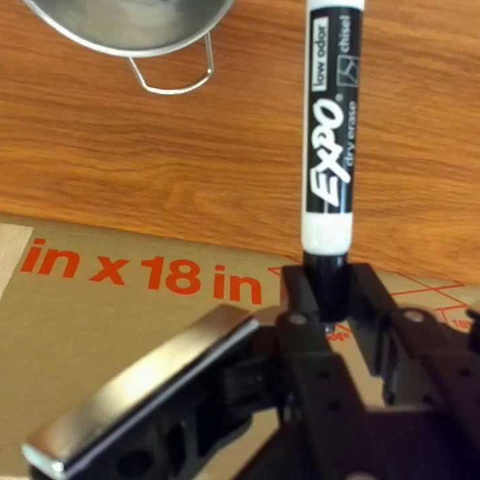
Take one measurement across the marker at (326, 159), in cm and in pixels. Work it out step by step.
Real span: about 1.6 cm
Opposite edges: (302, 158), (354, 161)
Apparent span = sqrt((354 - 302)^2 + (161 - 158)^2) = 52 px
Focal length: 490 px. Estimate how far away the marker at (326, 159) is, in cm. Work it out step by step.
Depth = focal length * real span / apparent span = 490 * 1.6 / 52 = 15.1 cm
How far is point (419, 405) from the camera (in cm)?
10.7
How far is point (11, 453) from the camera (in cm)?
22.9
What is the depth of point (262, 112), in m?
0.286
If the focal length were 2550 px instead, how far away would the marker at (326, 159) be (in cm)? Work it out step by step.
Depth = focal length * real span / apparent span = 2550 * 1.6 / 52 = 78.5 cm
